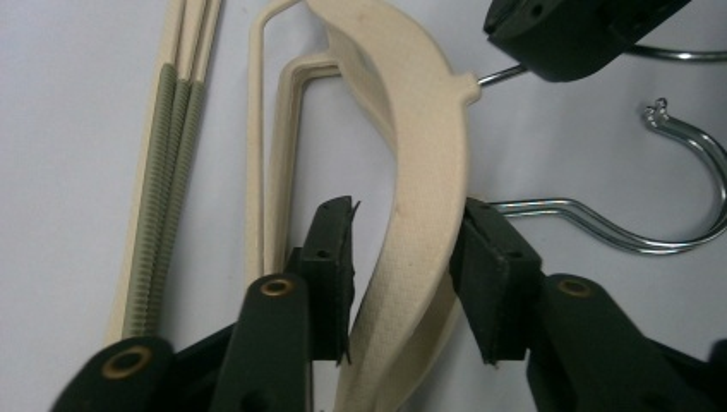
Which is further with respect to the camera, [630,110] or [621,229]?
[630,110]

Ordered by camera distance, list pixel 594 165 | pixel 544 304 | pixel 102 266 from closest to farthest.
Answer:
pixel 544 304, pixel 594 165, pixel 102 266

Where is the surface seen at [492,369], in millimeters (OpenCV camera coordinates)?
(38, 49, 110)

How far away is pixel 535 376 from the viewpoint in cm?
6.4

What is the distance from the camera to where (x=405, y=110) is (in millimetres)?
100

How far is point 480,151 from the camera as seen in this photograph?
137 millimetres

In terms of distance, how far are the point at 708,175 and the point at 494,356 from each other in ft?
0.340

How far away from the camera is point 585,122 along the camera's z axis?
13.2cm

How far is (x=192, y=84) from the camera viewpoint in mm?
177

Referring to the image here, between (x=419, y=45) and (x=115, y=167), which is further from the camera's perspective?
(x=115, y=167)

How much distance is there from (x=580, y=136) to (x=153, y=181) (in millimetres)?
165

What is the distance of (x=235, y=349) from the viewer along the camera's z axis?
2.05 inches

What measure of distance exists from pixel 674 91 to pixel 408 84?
0.101 metres

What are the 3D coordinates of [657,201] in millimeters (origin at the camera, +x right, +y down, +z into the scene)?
(93, -1, 117)

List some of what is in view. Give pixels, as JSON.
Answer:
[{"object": "wire hook", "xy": [654, 244]}]

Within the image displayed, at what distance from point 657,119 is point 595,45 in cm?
7.2

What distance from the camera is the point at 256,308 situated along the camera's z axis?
0.061 metres

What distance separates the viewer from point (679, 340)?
103 millimetres
